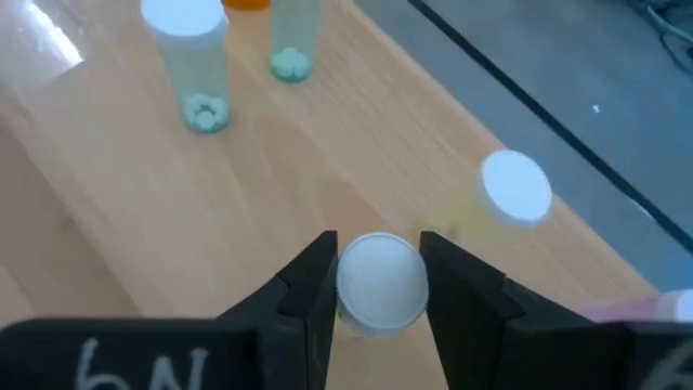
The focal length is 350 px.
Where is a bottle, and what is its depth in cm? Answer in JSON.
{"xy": [289, 21], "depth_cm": 16.0}
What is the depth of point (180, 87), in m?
0.14
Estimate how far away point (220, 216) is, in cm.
15.3
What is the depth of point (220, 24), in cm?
11.9
